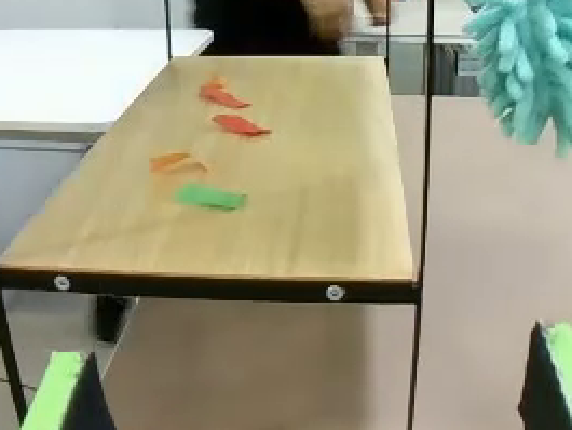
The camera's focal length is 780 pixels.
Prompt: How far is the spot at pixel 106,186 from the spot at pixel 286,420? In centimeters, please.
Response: 19.2 cm.

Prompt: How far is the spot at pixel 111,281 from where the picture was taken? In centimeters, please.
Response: 35.3 cm.

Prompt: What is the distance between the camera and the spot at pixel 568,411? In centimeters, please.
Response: 11.1 cm.

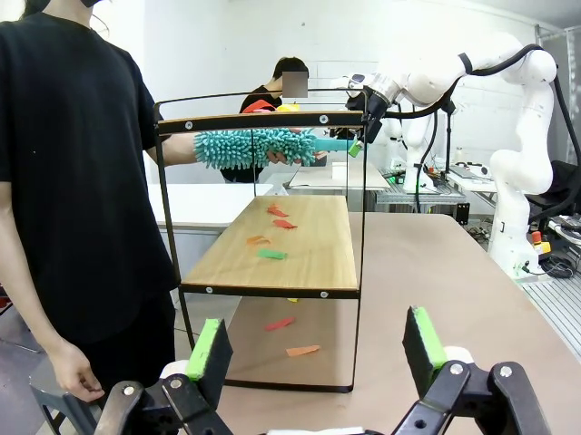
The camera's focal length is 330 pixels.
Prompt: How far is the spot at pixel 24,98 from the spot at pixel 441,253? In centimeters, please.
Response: 92.2 cm.

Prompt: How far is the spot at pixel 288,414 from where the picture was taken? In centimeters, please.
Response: 35.4 cm.

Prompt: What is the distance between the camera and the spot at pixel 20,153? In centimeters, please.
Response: 34.3 cm.

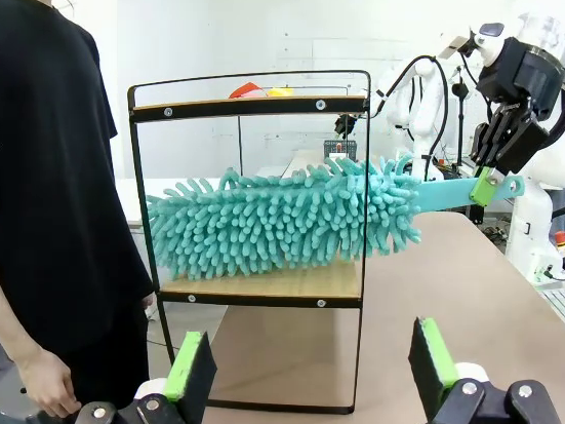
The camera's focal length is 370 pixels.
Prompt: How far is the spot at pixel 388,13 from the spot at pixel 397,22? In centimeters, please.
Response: 11.5 cm.

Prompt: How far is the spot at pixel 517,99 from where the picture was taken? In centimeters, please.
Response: 32.2 cm.

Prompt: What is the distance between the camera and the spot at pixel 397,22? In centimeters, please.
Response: 305.3 cm.

